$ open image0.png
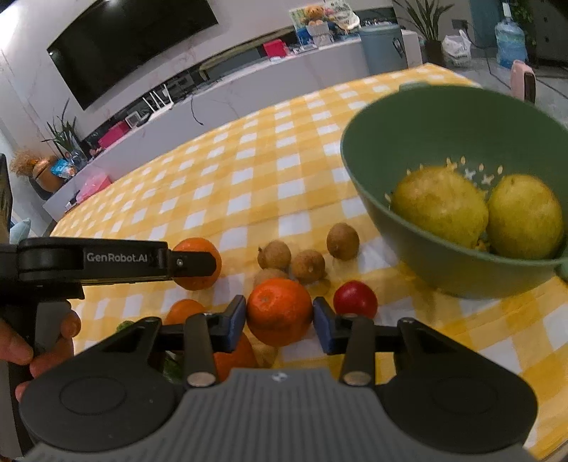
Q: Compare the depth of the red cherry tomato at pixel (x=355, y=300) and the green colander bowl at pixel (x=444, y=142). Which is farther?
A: The green colander bowl is further away.
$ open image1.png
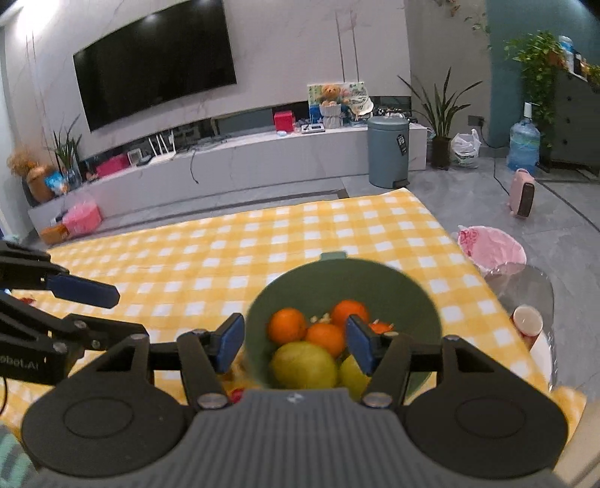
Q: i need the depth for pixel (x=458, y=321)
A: It's roughly 0.322 m from the lens.
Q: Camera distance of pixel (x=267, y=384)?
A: 0.236 m or so.
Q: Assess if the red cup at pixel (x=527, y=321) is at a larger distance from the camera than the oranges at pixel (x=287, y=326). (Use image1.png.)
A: Yes
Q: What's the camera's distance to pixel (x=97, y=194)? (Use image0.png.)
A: 0.576 m, roughly.
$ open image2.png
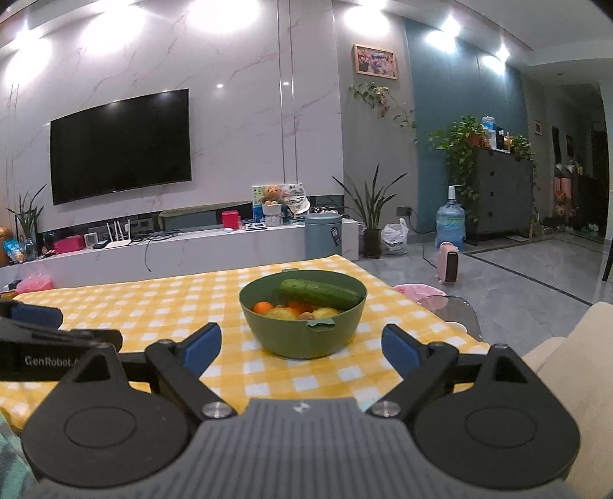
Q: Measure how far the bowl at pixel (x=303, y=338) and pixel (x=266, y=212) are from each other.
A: Estimated: 1.772 m.
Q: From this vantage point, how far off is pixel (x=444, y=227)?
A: The camera is 2.237 m from pixel (x=444, y=227).
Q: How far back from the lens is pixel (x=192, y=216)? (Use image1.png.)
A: It's roughly 1.596 m from the lens.
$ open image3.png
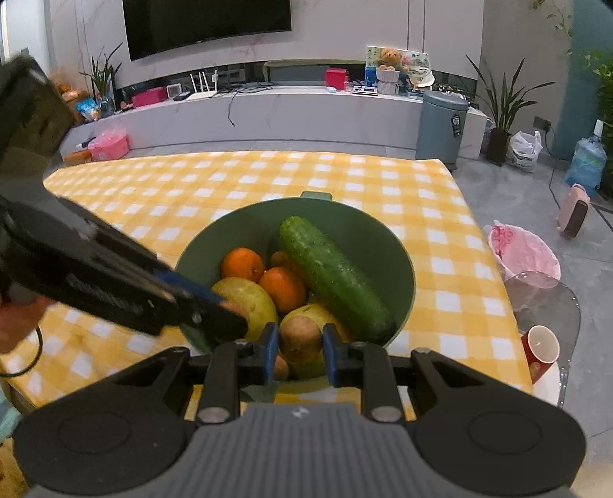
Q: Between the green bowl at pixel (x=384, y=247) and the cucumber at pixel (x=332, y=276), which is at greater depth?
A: The more distant is the green bowl.
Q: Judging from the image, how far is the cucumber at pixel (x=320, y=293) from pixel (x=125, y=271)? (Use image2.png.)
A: ~1.809 m
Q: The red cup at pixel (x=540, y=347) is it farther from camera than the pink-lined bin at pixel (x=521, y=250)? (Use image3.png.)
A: No
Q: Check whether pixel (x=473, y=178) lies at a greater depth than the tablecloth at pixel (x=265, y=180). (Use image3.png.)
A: Yes
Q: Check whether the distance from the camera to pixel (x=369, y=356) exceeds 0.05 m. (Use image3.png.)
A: Yes
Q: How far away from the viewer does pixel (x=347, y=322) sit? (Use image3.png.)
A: Approximately 0.196 m.
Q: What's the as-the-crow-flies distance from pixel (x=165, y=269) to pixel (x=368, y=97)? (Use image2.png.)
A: Roughly 2.092 m.
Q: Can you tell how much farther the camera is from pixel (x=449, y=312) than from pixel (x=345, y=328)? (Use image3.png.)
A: 0.074 m behind.
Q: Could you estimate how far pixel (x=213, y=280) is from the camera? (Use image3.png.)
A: Depth: 0.275 m.
